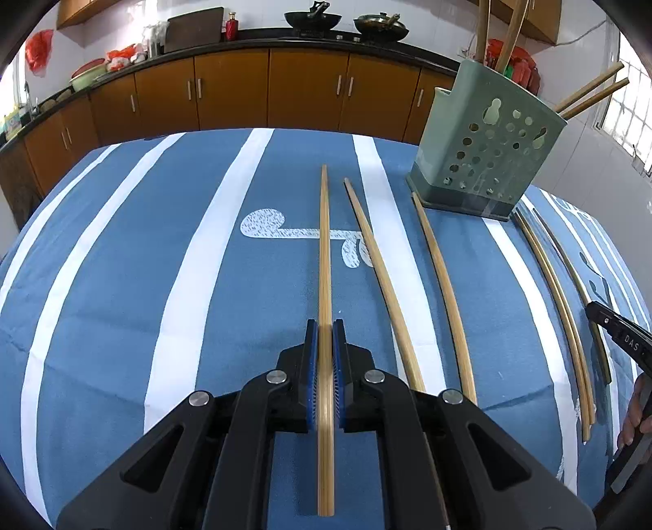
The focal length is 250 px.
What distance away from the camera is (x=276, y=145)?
0.851ft

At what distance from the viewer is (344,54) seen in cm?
86.9

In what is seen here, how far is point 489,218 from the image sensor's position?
227 mm

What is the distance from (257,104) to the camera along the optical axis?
3.405 ft

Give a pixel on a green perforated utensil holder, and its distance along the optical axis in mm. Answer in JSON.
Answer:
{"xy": [489, 159], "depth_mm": 174}

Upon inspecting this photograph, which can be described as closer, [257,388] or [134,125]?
[257,388]

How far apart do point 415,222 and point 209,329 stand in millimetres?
172

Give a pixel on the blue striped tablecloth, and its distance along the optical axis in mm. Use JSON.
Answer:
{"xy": [143, 265], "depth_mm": 140}

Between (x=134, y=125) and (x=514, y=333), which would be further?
(x=134, y=125)

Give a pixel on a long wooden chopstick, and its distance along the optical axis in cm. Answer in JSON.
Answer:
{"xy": [325, 253], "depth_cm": 16.0}

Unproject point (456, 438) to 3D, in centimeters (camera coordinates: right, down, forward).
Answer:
(3.4, 4.4, 4.7)

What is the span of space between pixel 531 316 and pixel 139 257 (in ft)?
0.993

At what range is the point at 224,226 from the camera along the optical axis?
17.1 cm

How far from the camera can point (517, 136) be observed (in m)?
0.149

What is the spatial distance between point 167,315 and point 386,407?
124mm

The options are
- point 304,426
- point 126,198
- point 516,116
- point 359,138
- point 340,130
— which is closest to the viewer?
point 304,426

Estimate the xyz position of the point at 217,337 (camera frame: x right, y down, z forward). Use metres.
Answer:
(-0.056, 0.038, 0.119)

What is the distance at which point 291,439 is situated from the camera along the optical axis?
92 millimetres

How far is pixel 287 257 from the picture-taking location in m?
0.160
